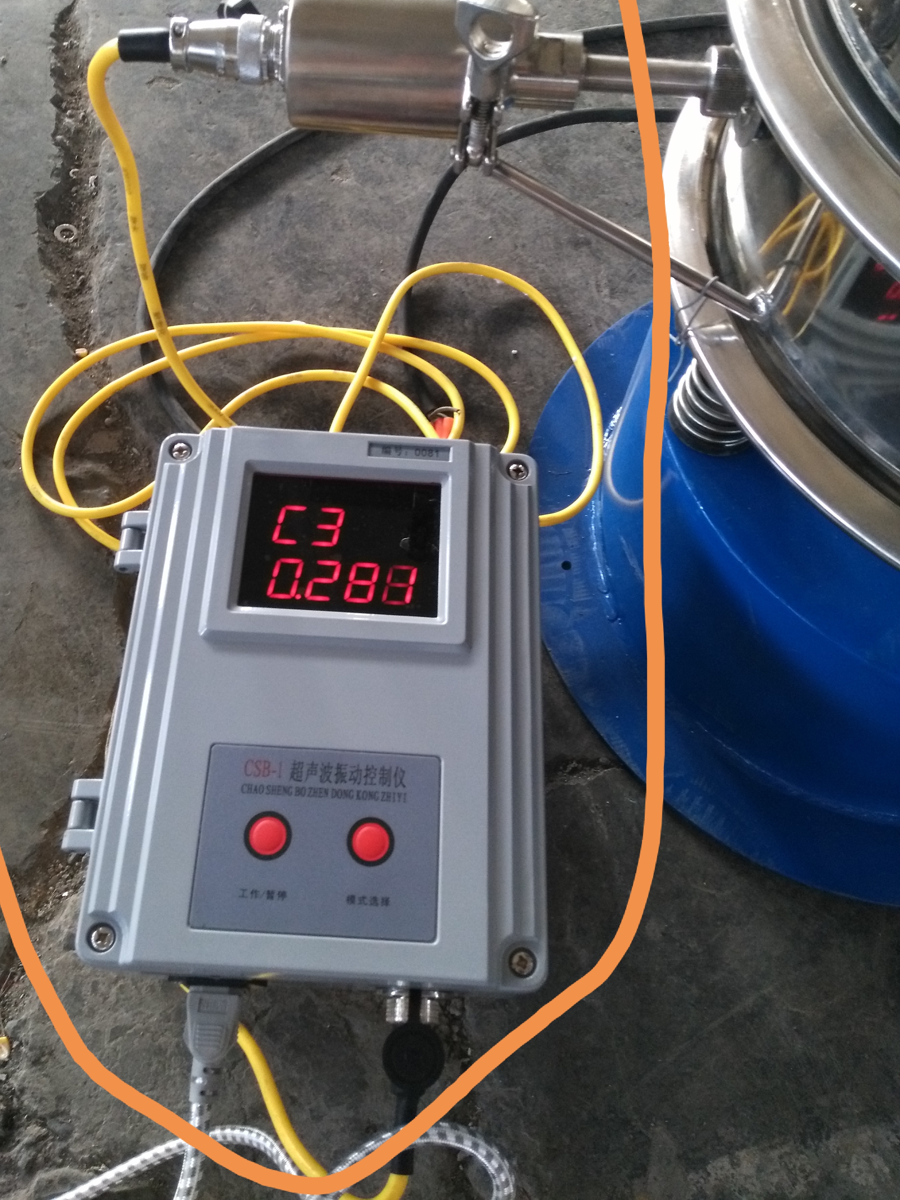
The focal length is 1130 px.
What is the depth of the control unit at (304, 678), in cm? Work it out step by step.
Edge pixels: (304, 430), (304, 980)
True size ≈ 30.2 cm
Size in pixels = 980 - 430 = 550 px
Distance = focal length × true size / size in pixels = 1130 × 30.2 / 550 = 62.0 cm
